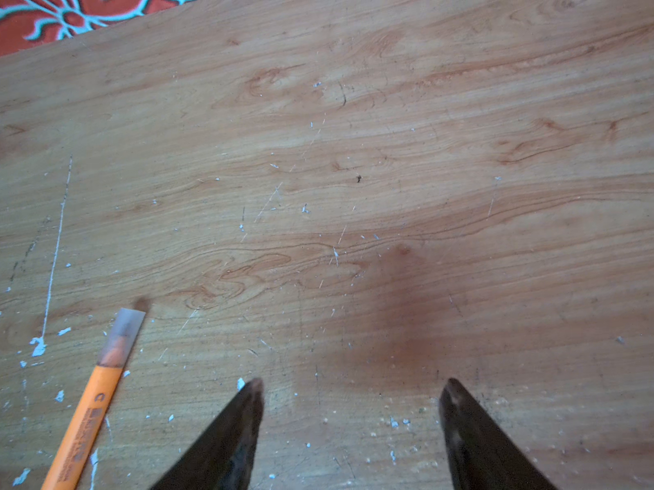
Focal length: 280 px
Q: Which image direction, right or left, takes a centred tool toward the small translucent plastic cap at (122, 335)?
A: left
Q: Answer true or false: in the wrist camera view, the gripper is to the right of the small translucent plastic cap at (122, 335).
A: true
